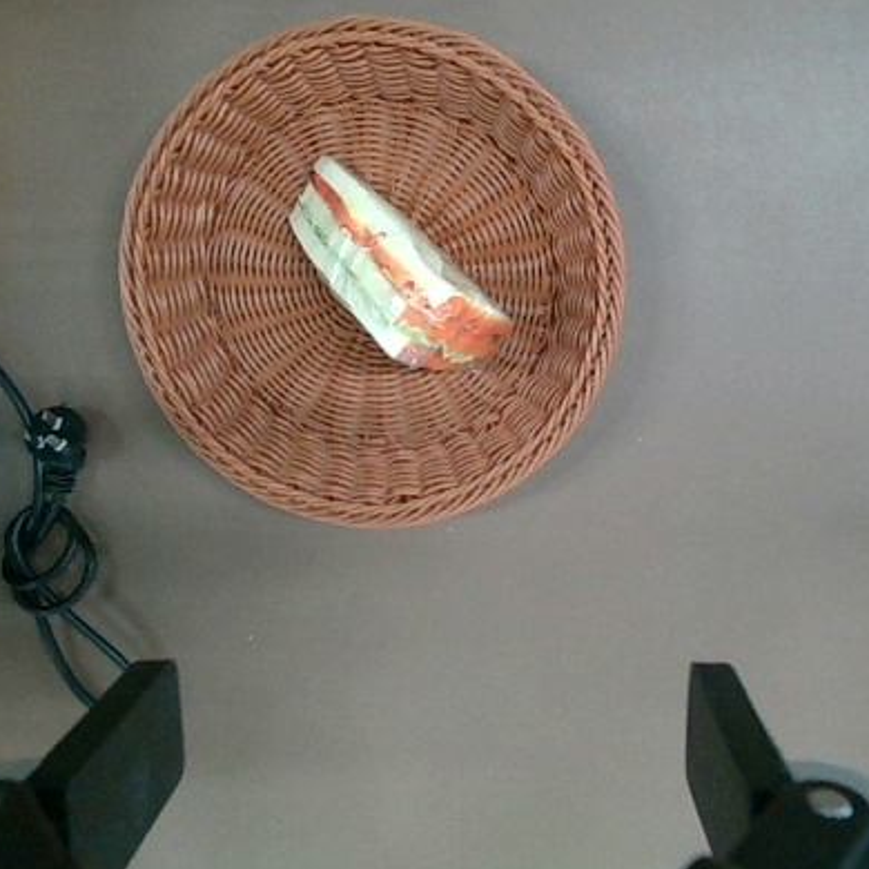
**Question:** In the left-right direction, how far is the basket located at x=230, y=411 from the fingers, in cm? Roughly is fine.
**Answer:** left 16

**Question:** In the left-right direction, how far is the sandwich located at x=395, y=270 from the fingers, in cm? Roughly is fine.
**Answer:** left 4

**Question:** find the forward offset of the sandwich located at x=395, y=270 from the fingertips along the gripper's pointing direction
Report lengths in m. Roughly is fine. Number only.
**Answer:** 0.29

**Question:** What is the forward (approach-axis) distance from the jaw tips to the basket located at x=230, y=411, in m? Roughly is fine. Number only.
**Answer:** 0.37

